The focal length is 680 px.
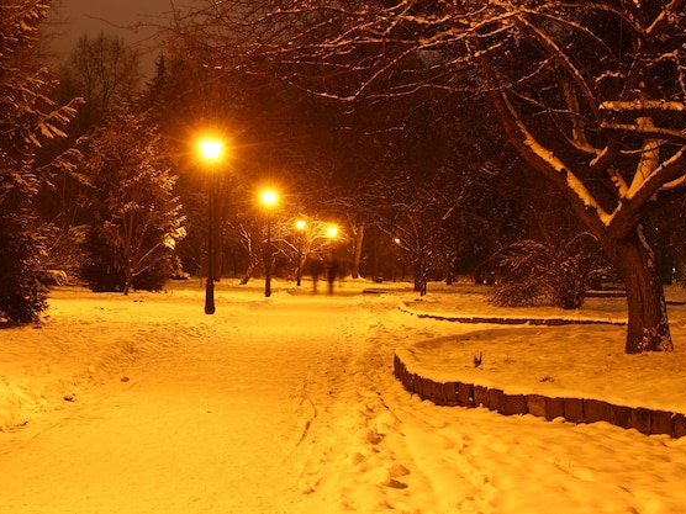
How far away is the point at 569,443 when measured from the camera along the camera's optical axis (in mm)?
6328

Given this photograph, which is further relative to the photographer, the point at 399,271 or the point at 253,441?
the point at 399,271

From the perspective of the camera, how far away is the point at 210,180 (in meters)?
21.2

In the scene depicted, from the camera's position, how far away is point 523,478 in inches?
208

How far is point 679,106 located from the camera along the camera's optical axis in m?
7.10

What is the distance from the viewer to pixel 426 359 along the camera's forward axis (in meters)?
10.4

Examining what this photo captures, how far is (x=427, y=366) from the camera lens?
9599 millimetres

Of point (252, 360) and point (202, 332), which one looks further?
point (202, 332)

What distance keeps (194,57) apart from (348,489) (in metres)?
5.81

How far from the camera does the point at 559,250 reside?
2102 centimetres

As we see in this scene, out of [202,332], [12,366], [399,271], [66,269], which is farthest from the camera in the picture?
[399,271]

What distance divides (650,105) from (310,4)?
12.9ft

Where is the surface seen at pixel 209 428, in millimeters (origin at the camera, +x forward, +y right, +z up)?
(7396, -1460, -1870)

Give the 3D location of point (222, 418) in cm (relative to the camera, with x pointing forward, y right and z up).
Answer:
(788, -140, -188)

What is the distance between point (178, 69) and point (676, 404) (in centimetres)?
799

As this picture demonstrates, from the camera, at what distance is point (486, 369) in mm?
9216

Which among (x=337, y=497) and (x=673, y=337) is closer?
(x=337, y=497)

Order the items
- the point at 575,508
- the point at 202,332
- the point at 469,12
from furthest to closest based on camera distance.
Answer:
the point at 202,332, the point at 469,12, the point at 575,508

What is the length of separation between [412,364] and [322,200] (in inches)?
1523

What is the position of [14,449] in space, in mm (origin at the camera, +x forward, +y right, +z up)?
(6456, -3150, -1843)

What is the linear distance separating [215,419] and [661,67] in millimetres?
8073

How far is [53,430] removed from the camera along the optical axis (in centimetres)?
717

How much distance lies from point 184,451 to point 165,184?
24943mm
